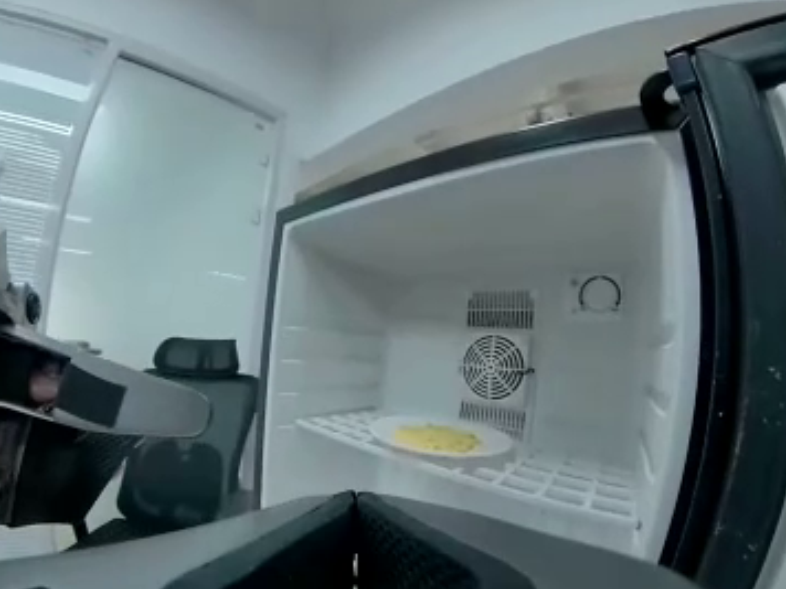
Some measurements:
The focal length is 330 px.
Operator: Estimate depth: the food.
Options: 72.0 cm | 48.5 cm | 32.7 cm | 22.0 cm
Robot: 32.7 cm
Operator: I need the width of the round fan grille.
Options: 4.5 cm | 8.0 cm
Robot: 8.0 cm
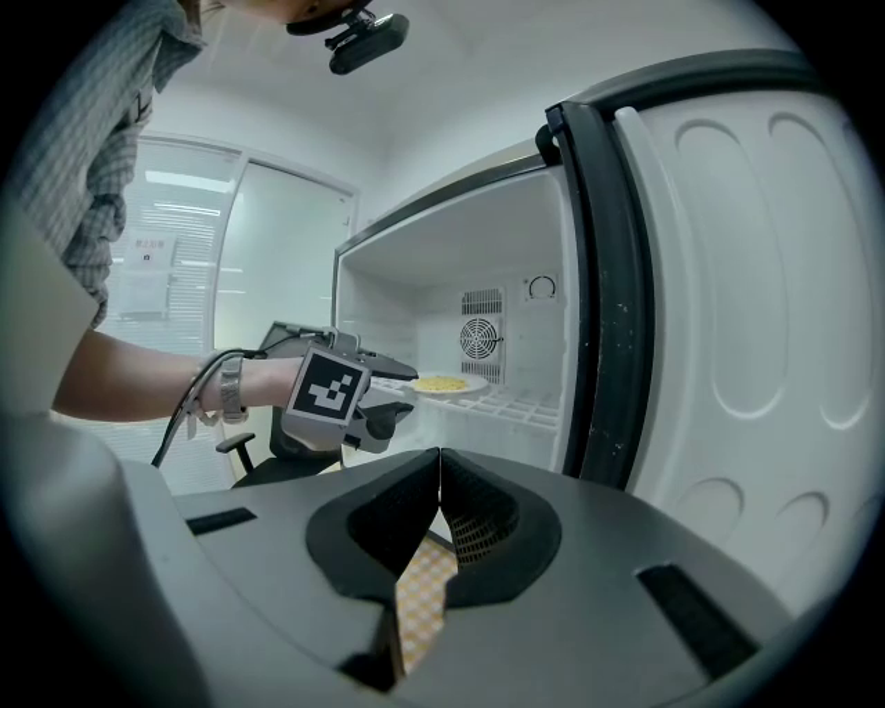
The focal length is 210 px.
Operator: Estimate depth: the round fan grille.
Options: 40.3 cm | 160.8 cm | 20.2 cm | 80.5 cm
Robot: 40.3 cm
